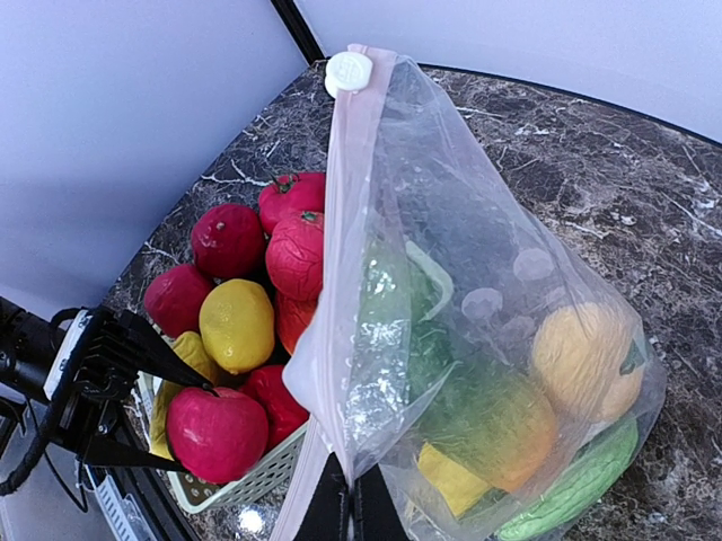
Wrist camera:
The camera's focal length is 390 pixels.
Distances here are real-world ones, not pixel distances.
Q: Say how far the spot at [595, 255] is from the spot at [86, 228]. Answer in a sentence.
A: The 3D distance between the spot at [595, 255] and the spot at [86, 228] comes to 29.8 in.
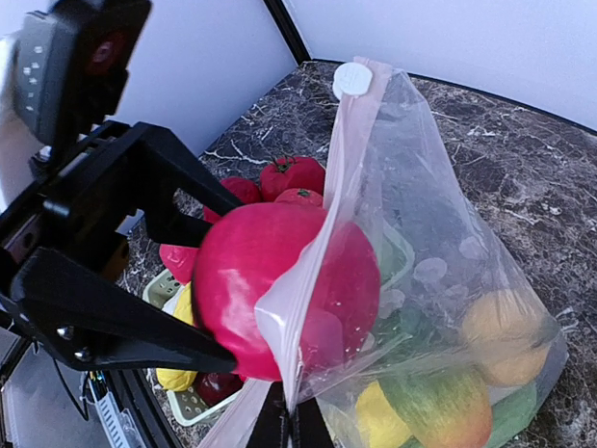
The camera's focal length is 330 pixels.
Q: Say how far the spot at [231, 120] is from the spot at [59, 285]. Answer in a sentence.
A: The 3D distance between the spot at [231, 120] and the spot at [59, 285] comes to 29.3 in.
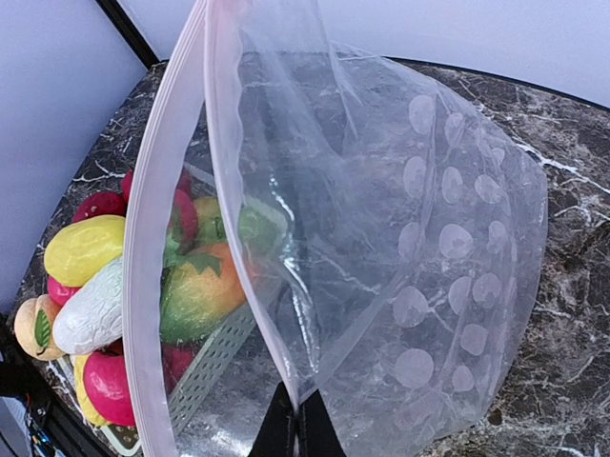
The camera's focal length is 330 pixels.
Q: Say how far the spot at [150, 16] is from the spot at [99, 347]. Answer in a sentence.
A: The 3D distance between the spot at [150, 16] and the spot at [99, 347] comes to 27.9 in.
